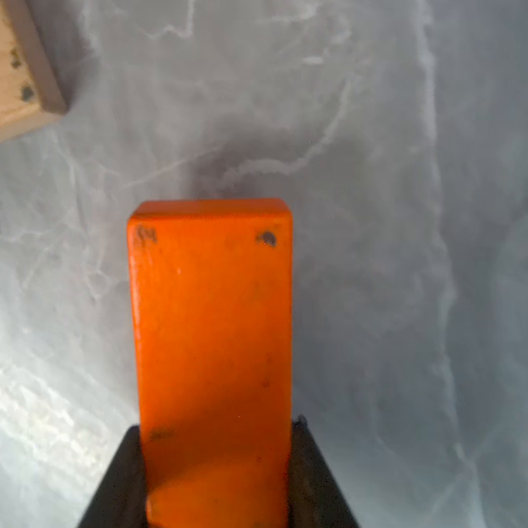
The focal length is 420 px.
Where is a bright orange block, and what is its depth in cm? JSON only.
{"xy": [210, 251], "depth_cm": 7.9}
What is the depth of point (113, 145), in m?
0.10
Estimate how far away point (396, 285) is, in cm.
10.4
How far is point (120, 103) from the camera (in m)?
0.10
